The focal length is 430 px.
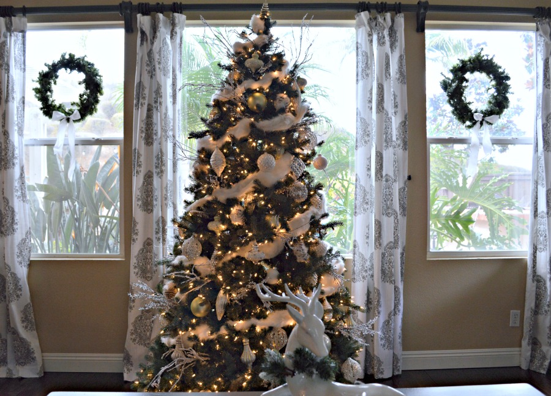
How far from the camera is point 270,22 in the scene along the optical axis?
6.84 feet

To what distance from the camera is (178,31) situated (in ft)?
9.72

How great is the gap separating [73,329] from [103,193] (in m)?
0.99

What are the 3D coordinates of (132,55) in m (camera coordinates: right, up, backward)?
(-1.02, 1.02, -3.06)

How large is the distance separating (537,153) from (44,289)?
3.67 meters

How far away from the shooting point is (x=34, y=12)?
298cm

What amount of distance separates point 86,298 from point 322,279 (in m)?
1.92

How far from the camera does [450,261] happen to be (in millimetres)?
3133

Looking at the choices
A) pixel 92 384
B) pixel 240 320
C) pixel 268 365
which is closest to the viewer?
pixel 268 365

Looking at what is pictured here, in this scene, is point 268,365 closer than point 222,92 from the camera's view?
Yes

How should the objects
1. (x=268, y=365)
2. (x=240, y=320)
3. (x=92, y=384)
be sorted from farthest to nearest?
(x=92, y=384) > (x=240, y=320) > (x=268, y=365)

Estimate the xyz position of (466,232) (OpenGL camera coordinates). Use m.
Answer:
(1.44, -0.26, -3.22)

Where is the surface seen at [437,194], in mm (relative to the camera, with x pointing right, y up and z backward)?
(1207, 23, -3195)

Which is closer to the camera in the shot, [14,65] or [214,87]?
[214,87]

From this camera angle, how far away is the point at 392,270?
2943 mm

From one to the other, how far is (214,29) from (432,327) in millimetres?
2668

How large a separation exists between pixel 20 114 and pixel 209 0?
1.56 m

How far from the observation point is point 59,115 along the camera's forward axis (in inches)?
117

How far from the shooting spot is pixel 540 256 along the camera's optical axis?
10.0ft

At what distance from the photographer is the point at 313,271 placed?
195 centimetres

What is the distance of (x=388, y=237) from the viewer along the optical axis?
9.68 ft

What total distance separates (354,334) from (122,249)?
1.74m

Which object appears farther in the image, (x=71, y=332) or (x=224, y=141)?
(x=71, y=332)
